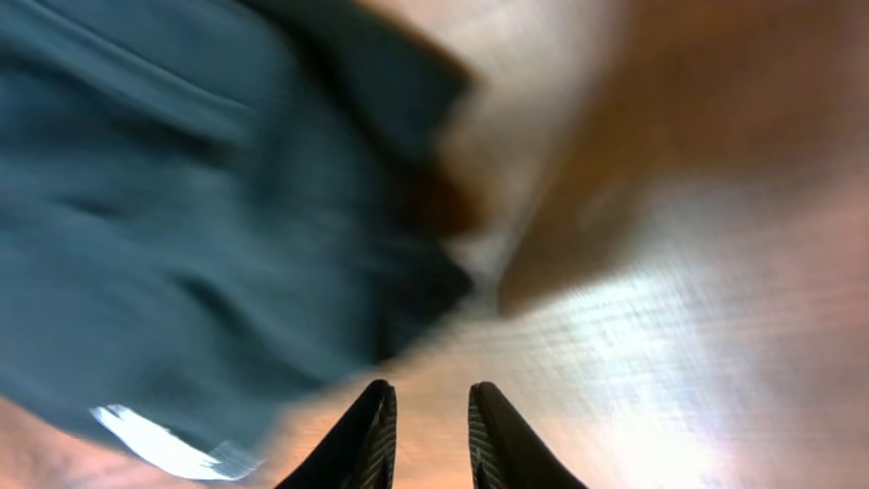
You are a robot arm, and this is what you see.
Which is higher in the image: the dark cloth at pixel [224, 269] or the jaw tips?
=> the dark cloth at pixel [224, 269]
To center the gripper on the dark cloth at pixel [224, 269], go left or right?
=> left
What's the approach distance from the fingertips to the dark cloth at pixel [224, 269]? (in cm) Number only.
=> 4.0
